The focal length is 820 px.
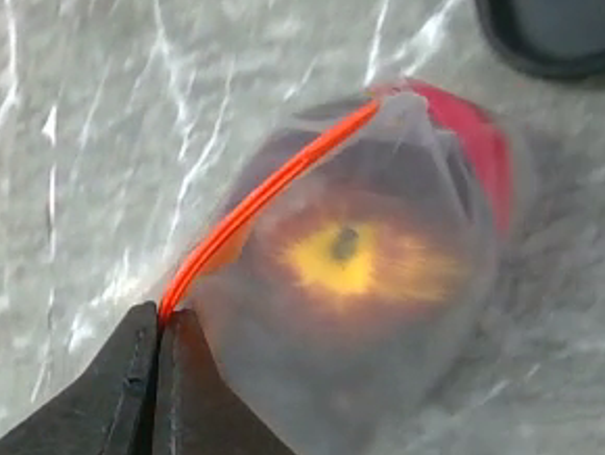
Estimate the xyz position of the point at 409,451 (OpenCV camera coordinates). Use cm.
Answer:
(4.9, 10.5, 39.2)

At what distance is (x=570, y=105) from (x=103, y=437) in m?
0.339

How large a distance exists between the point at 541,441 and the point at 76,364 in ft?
0.827

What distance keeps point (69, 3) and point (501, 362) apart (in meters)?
0.329

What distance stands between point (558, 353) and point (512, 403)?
30 mm

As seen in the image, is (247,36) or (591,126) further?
(247,36)

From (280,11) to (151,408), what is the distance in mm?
370

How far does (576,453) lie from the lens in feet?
1.204

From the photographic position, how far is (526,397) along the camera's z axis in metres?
0.377

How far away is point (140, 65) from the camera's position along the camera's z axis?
1.549 ft

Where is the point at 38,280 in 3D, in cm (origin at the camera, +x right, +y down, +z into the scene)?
(-16.0, 3.2, 48.1)

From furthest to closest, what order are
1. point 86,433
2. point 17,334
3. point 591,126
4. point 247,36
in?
point 17,334
point 247,36
point 591,126
point 86,433

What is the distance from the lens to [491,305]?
1.269 feet

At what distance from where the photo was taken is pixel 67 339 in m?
0.469

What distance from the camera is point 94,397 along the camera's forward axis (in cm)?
9.7

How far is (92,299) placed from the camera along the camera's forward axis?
466mm

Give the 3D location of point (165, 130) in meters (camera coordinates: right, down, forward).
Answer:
(-0.078, -0.055, 0.461)

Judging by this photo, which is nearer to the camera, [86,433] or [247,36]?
[86,433]

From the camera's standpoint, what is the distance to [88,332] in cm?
46.4

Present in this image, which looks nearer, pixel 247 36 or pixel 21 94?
pixel 247 36

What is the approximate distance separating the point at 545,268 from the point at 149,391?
305mm

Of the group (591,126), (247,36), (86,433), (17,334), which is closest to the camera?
(86,433)

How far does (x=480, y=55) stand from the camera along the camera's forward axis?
0.402 metres
